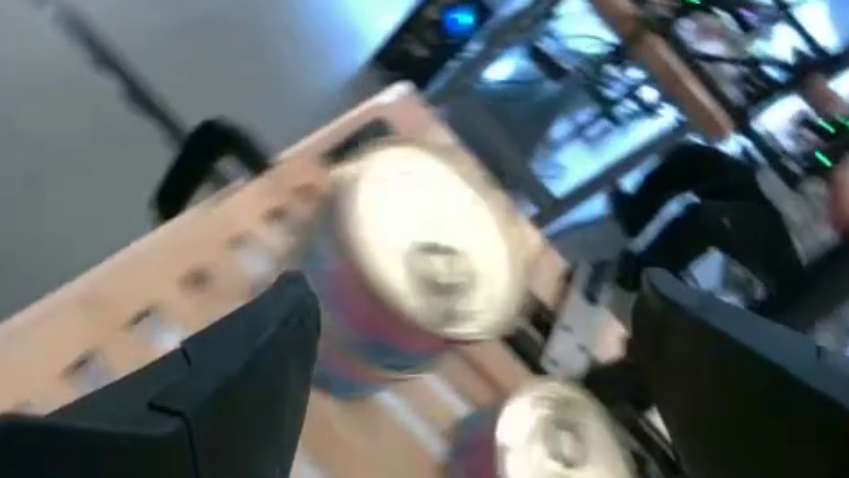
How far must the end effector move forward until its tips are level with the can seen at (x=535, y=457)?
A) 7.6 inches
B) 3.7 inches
B)
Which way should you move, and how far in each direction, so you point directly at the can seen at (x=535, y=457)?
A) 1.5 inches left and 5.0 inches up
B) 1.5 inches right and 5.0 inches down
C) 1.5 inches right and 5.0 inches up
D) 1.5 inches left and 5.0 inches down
B)
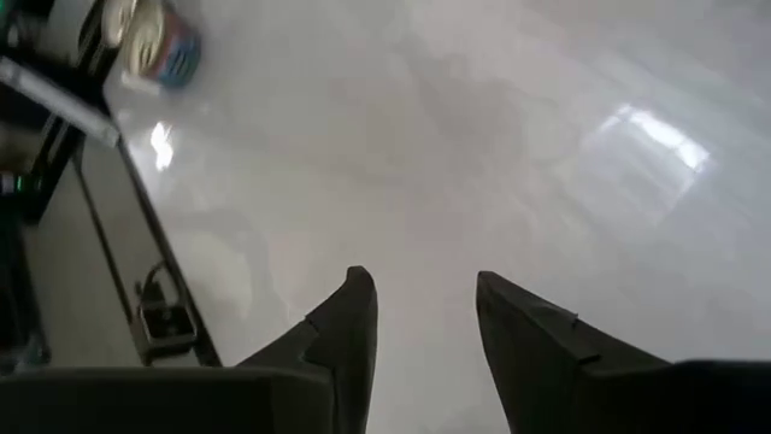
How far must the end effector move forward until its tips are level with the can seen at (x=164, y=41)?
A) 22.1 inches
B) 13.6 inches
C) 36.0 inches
B)
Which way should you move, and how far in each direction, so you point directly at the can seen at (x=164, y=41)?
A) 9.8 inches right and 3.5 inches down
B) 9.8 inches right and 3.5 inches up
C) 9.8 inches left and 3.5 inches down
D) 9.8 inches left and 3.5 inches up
D)
